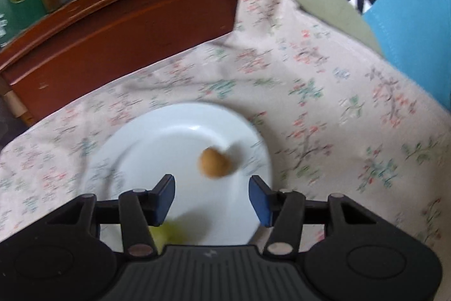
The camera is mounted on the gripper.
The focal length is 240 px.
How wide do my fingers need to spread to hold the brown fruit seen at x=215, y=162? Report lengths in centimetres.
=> Approximately 3.2cm
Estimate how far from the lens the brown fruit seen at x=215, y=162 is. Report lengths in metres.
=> Approximately 0.210m
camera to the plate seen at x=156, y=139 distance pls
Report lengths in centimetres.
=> Approximately 27.2cm
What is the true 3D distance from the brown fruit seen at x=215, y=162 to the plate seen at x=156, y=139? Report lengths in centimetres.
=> Approximately 9.3cm
